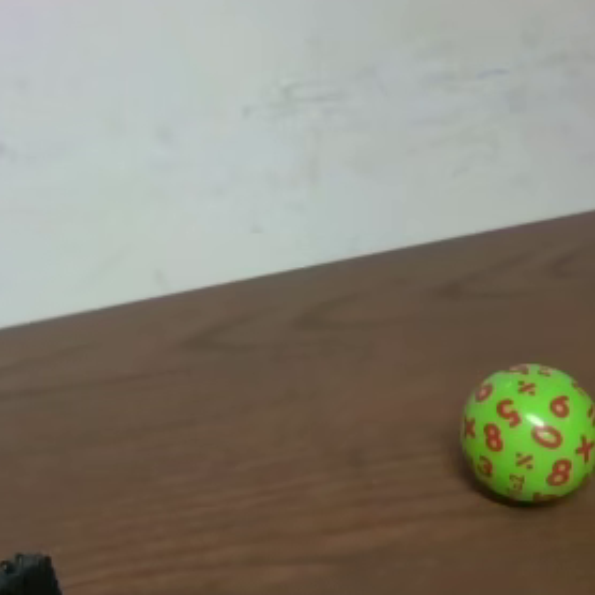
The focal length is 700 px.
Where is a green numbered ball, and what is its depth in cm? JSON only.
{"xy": [531, 416], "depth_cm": 30.9}
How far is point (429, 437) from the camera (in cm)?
39.8
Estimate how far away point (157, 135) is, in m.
0.54
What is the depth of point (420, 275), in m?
0.58
